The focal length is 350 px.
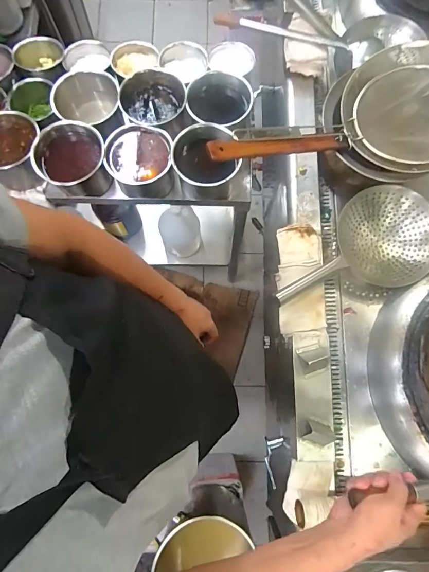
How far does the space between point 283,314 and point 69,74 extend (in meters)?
0.803

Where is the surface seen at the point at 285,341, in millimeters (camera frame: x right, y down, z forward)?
(194, 153, 948)

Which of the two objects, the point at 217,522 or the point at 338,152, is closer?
the point at 338,152

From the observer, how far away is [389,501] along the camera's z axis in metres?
0.433

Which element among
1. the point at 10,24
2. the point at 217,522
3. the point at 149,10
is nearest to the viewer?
the point at 217,522

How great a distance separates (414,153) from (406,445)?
65.0 centimetres

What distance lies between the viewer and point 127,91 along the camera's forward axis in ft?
2.855

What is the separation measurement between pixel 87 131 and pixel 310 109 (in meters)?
0.599

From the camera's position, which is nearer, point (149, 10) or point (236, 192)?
point (236, 192)

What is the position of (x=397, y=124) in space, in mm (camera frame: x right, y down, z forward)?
(404, -357, 763)

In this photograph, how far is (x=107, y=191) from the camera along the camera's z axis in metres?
0.862

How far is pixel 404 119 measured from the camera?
765 mm

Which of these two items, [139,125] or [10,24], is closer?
[139,125]

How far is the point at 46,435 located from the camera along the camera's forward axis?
0.685 feet

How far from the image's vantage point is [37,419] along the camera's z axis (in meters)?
0.207

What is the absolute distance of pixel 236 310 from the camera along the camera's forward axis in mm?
1599

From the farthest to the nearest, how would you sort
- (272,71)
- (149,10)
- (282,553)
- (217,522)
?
(149,10)
(272,71)
(217,522)
(282,553)

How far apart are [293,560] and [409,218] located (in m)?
0.744

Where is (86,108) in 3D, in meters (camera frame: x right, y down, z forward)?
(-0.338, -0.469, 0.915)

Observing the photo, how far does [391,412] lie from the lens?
0.837 metres

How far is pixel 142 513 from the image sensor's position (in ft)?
0.949

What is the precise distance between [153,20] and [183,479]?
2.624 metres

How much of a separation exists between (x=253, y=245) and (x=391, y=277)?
38.29 inches
